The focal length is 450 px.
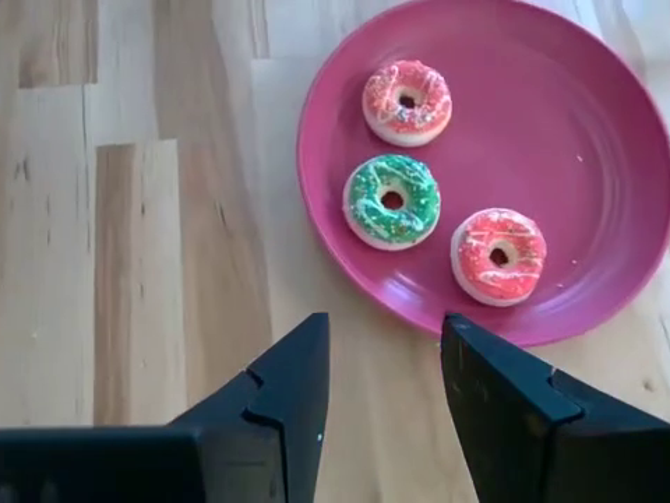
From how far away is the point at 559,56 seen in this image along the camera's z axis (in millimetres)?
262

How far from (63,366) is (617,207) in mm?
300

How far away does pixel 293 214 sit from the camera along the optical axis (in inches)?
9.71

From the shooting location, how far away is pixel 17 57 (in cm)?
26.6

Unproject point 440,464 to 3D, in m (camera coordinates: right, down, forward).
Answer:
(0.051, 0.103, 0.215)

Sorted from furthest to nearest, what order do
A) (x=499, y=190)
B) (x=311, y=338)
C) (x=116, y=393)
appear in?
(x=499, y=190)
(x=116, y=393)
(x=311, y=338)

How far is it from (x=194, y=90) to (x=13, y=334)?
0.528 feet

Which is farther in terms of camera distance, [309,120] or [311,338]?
[309,120]

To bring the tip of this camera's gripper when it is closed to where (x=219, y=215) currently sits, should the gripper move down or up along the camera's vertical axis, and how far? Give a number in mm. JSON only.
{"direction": "up", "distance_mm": 38}

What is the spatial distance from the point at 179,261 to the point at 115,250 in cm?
3.4

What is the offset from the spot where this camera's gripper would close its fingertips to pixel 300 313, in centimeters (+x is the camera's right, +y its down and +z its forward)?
(-3.0, 1.3, 12.4)

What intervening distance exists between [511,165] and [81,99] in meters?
0.248

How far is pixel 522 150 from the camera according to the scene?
257 millimetres

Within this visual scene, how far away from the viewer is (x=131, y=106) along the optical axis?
260 millimetres

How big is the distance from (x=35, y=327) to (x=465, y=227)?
221mm

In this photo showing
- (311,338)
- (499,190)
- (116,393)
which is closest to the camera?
(311,338)

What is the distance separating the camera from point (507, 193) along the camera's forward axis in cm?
25.0

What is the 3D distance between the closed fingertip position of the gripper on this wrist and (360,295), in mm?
127

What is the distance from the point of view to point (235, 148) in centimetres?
25.6

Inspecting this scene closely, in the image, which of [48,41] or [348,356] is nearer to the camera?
[348,356]

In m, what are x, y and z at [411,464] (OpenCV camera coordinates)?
(0.037, 0.102, 0.215)

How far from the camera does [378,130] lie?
0.803ft

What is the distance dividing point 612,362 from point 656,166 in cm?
10.7

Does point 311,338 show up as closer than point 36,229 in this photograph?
Yes

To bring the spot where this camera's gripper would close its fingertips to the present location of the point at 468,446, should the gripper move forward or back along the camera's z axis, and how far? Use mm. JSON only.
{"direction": "back", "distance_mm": 22}

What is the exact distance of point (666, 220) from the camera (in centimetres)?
22.4

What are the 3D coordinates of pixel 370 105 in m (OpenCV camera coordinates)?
(0.019, -0.079, 0.244)
